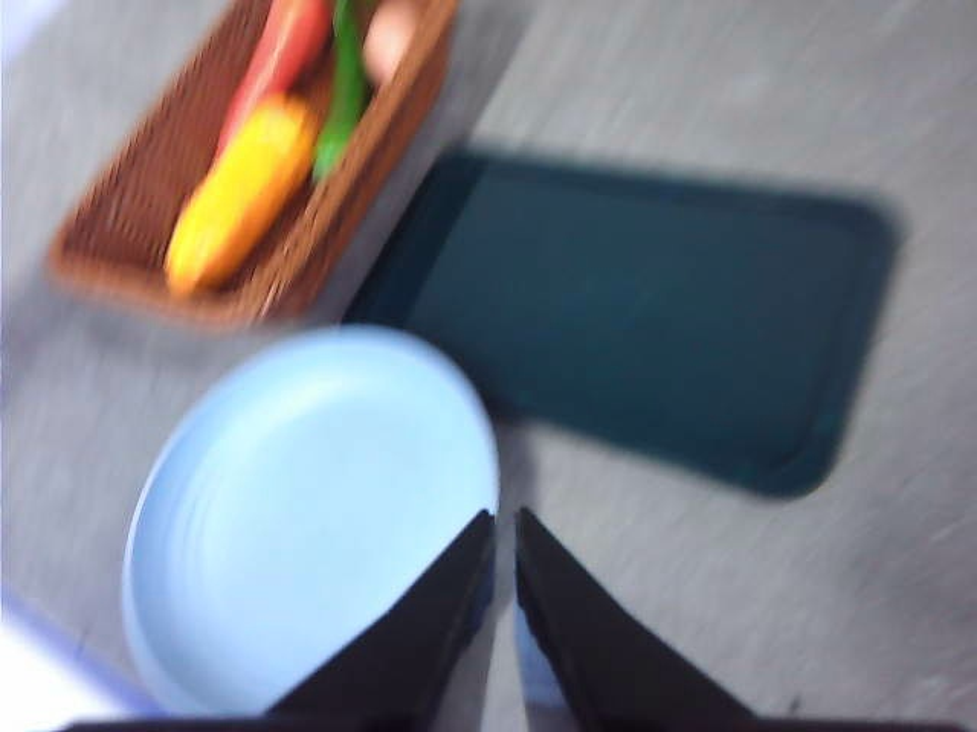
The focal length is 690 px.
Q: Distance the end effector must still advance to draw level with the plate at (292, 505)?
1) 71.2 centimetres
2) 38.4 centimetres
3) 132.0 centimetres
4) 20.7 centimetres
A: 4)
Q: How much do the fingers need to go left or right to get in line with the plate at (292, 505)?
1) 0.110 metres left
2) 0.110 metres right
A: 1)
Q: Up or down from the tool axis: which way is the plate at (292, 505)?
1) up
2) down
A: 2)
